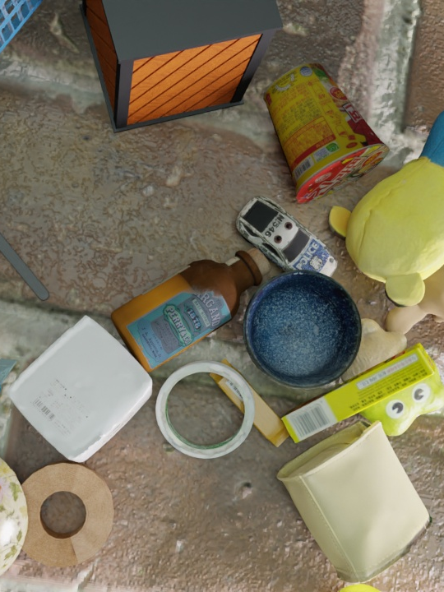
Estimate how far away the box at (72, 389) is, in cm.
71.8
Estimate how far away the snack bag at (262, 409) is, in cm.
74.4
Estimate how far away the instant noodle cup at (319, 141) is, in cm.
75.2
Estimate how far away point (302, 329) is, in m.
0.708
